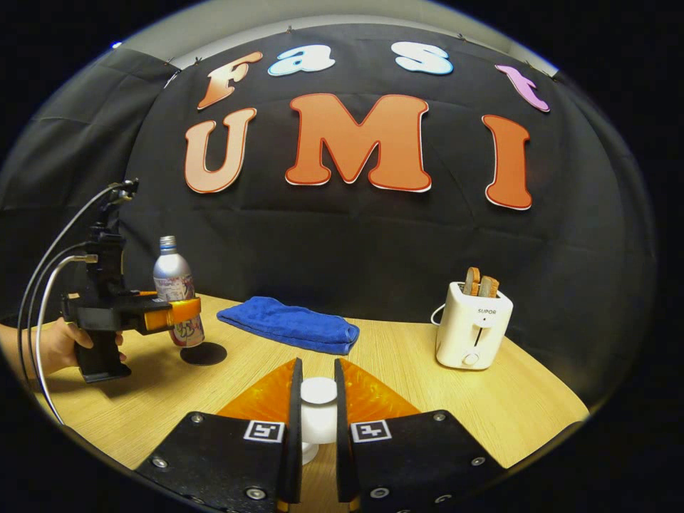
How much distance separates the camera from point (400, 132)? Answer: 20.8 inches
How much distance separates the camera from the coaster at (203, 353)? Answer: 14.8 inches
How much distance separates the camera from the lid at (318, 390)? Answer: 4.2 inches
How much distance separates the camera from point (170, 156)? Answer: 25.7 inches
